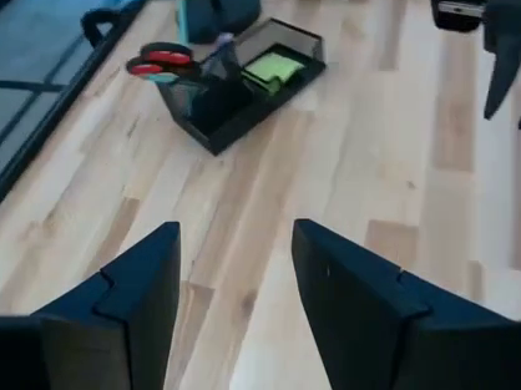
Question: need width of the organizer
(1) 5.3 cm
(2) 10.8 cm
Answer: (2)

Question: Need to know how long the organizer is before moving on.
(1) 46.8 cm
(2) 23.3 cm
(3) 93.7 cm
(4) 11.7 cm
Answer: (2)

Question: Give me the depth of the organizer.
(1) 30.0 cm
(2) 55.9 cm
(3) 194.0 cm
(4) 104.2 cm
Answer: (2)

